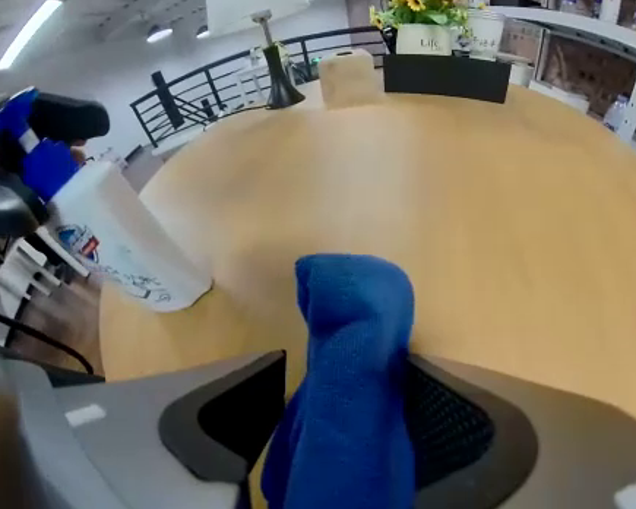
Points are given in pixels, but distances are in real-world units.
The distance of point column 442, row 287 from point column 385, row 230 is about 61mm.
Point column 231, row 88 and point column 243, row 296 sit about 3618mm from each other.
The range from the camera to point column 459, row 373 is 61mm.
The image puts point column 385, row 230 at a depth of 162mm.
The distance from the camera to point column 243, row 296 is 157mm.
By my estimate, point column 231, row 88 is 2627mm from the camera.
